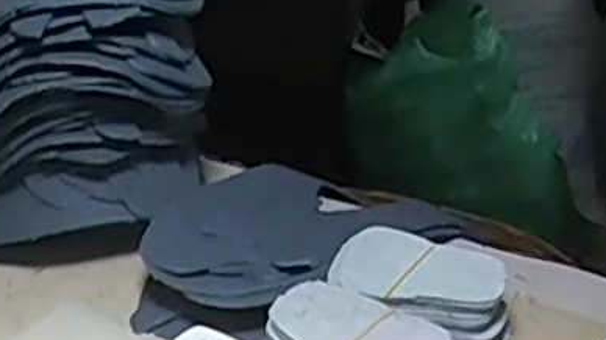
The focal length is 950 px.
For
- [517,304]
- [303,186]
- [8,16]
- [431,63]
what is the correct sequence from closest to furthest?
[8,16], [517,304], [303,186], [431,63]

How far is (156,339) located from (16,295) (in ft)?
0.371

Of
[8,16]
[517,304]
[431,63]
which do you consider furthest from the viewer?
[431,63]

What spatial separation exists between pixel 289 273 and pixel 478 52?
4.505ft

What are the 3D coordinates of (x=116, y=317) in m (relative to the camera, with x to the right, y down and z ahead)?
(-0.120, 0.095, 0.617)

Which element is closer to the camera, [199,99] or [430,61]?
[199,99]

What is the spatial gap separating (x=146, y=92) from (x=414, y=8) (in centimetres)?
143.7

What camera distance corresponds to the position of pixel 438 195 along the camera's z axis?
2079 mm

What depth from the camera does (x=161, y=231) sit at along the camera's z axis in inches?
24.57

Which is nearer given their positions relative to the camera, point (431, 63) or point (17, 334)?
point (17, 334)

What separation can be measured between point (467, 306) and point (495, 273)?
29 millimetres

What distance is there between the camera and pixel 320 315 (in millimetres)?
524

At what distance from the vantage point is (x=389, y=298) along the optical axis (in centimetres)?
54.7

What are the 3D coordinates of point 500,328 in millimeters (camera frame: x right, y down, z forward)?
(119, 95, 569)

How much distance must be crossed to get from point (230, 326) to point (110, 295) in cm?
9.8

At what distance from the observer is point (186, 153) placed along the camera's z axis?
2.303ft

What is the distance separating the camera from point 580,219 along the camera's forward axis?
7.117 feet

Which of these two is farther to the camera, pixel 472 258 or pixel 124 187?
pixel 124 187

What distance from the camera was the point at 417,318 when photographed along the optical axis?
529mm

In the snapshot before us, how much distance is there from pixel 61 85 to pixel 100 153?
65mm

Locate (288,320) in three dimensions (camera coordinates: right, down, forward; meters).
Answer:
(-0.008, 0.082, 0.519)

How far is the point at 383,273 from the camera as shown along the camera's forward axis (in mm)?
569

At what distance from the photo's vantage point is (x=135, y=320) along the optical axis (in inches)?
23.99
